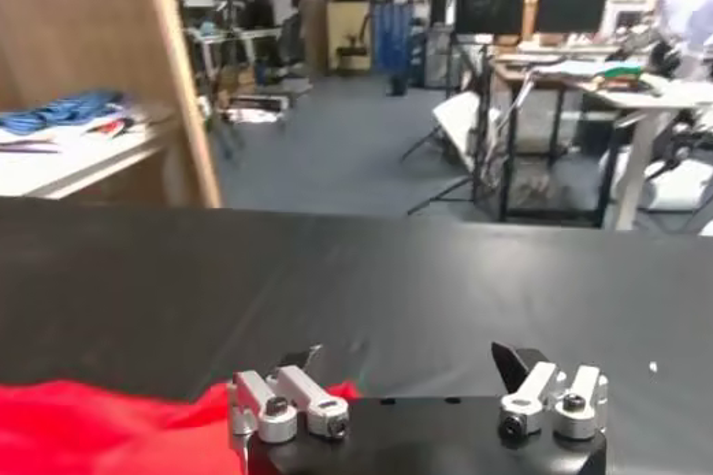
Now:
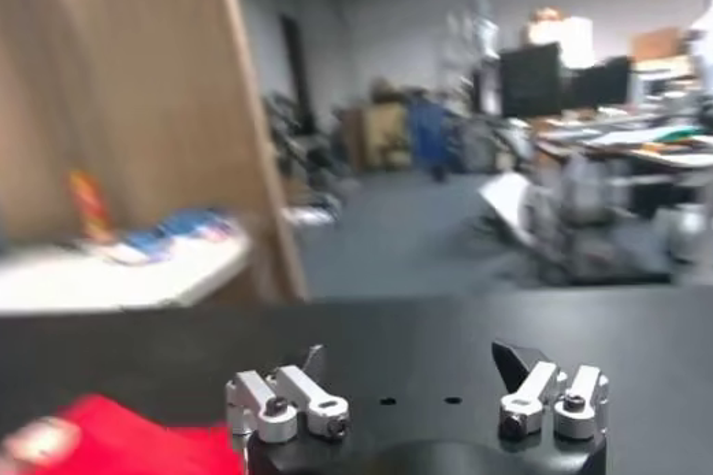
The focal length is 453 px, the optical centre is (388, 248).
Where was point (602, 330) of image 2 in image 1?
[466, 265]
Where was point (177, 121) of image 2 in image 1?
out of view
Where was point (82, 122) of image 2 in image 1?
out of view
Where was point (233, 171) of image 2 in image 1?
[143, 50]
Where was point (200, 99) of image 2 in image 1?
out of view
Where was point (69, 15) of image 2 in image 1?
out of view
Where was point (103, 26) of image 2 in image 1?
out of view
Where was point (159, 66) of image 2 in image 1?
out of view
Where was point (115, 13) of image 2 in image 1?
out of view
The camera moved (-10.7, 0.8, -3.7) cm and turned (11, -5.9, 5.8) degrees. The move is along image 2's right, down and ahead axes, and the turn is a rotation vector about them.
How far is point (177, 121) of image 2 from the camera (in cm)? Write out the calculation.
Same point in image 1: out of view, so can't triangulate
Depth ≈ 151.1 cm
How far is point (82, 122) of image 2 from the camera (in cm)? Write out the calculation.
Same point in image 1: out of view, so can't triangulate
Depth ≈ 150.6 cm
